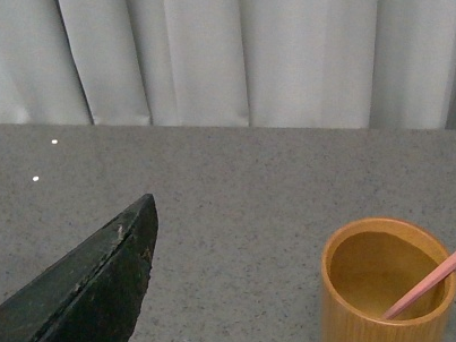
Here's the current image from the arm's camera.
| TCP vertical move in camera frame for the cup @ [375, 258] | down |
| the cup lateral displacement from the gripper axis | right by 48 mm |
| jaw tips to the cup forward along the approach axis | 149 mm |
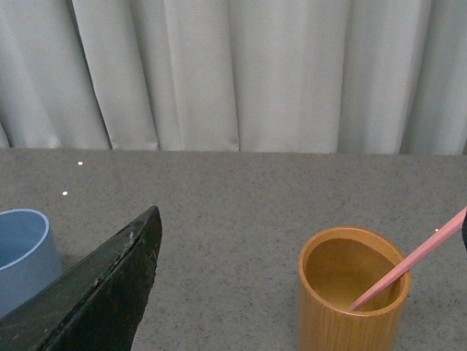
| TCP vertical move in camera frame for the cup @ [344, 259] | down |
| the cup @ [344, 259] lateral displacement from the gripper axis | right by 53 mm |
| jaw tips to the cup @ [344, 259] forward along the approach axis | 146 mm |
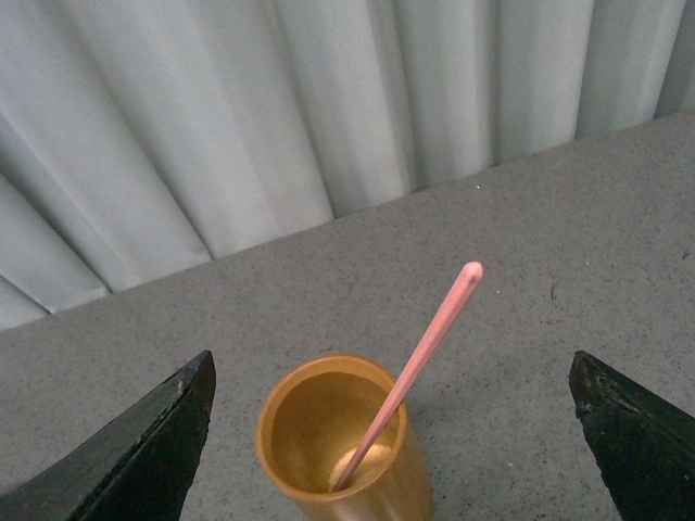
| TCP vertical move in camera frame for the cup | down |
| the cup lateral displacement from the gripper axis | left by 28 mm |
| jaw tips to the cup forward along the approach axis | 116 mm |
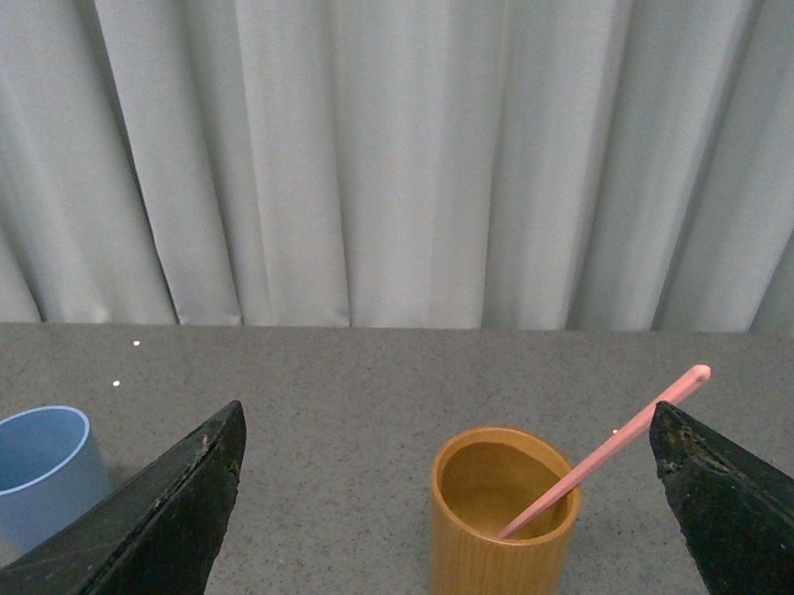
| TCP vertical move in camera frame for the cup @ [491, 471] | down |
| the cup @ [491, 471] lateral displacement from the gripper axis | right by 53 mm |
| jaw tips to the cup @ [491, 471] forward along the approach axis | 147 mm |
